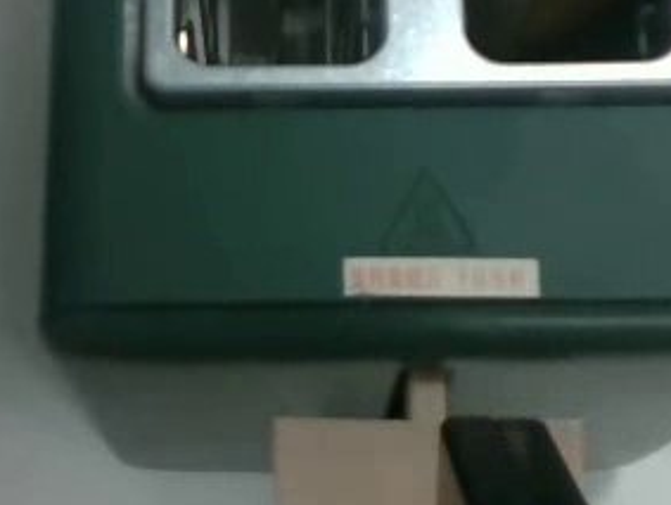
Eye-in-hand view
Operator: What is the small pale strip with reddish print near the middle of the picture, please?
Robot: A sticker label
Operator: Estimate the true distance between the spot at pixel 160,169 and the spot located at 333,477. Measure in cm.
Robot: Approx. 5.7 cm
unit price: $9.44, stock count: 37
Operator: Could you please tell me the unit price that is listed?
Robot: $9.44
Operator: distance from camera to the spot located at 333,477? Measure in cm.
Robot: Approx. 23.0 cm
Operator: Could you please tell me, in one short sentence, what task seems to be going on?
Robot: The gripper seems to be working at the side of a toaster, perhaps to press its lever.
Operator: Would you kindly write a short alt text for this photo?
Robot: Gripper beside a green toaster, seen from above
